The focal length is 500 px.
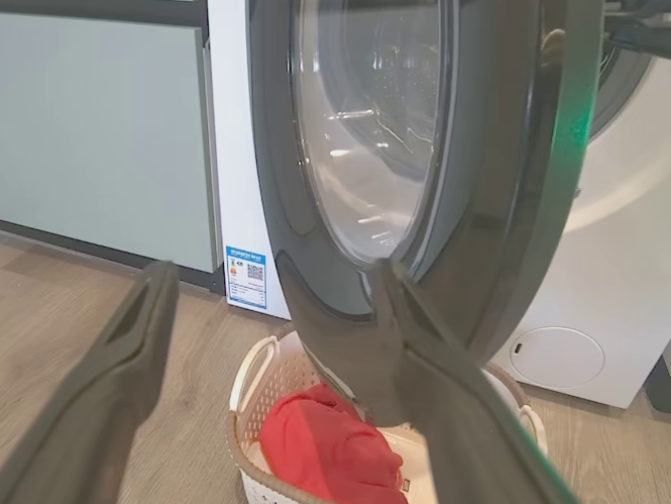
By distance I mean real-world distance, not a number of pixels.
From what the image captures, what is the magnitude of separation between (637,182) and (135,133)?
0.636 m

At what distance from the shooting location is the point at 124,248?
0.851 metres

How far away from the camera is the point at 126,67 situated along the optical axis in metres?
0.636

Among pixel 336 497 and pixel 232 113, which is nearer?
pixel 336 497

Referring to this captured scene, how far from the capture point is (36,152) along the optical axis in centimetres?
77.8

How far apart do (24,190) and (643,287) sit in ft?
3.137

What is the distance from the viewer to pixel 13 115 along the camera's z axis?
0.749m

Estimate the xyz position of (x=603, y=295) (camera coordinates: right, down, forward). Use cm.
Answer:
(31.8, 5.1, 62.4)

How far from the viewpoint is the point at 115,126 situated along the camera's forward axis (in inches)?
27.54

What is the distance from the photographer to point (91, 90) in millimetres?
674

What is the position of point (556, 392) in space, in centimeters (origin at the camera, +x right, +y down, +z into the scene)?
(32.2, 20.5, 77.3)

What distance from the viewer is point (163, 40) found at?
0.598 meters

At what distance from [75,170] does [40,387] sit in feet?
1.122

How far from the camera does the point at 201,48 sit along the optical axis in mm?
592

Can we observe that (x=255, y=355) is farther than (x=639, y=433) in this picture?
No

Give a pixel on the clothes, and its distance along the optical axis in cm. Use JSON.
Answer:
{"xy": [332, 458], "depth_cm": 51.8}

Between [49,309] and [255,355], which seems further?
[49,309]

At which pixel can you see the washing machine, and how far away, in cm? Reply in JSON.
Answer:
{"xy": [617, 292], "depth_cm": 61.7}

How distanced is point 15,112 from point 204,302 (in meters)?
0.443
